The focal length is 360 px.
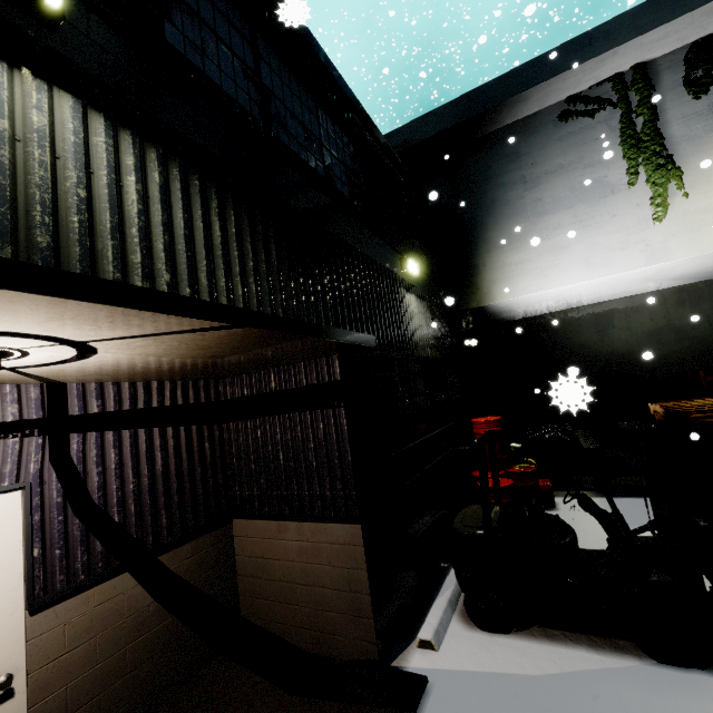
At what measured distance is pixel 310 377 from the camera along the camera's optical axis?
14.2 ft

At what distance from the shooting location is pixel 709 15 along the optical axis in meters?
7.73

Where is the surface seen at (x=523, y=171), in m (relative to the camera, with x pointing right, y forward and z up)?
(4.65, 9.96, 5.18)

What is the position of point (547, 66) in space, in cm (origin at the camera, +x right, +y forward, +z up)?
(475, 887, 722)

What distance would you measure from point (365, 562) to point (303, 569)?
34.8 inches

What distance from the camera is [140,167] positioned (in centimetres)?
235

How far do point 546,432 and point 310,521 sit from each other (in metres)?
3.12

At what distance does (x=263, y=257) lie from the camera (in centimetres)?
329

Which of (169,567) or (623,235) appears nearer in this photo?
(169,567)

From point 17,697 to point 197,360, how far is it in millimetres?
2987

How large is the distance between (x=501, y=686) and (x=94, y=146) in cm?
545

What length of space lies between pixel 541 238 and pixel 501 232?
1074 mm

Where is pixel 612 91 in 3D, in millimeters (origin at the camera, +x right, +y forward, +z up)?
(6488, 9047, 6714)

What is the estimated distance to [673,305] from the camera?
11398 millimetres

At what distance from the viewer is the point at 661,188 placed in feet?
27.7

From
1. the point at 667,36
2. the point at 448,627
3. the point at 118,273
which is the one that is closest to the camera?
the point at 118,273

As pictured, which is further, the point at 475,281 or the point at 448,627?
the point at 475,281

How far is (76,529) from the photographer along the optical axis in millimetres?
3336

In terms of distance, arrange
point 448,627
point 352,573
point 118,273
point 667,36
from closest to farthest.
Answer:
1. point 118,273
2. point 352,573
3. point 448,627
4. point 667,36

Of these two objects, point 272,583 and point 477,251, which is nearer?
point 272,583

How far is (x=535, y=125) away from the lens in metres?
9.86

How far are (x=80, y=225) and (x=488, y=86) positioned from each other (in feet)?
36.6

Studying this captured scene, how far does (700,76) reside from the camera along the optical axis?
26.8 ft
